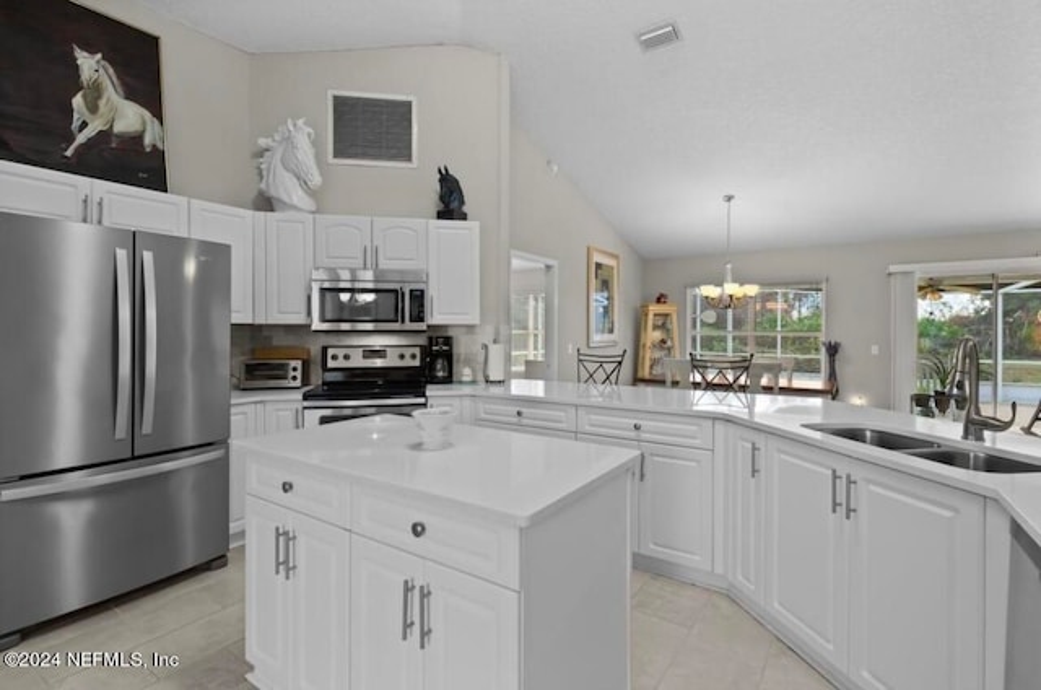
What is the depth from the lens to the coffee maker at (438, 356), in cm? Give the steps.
Opposite edges: (440, 335), (440, 384)
Physical size across the line of sight ≈ 38.0 cm
Apparent size = 384 - 335 = 49 px
Focal length ≈ 510 px
Distance = focal length × physical size / apparent size = 510 × 38.0 / 49 = 395.5 cm
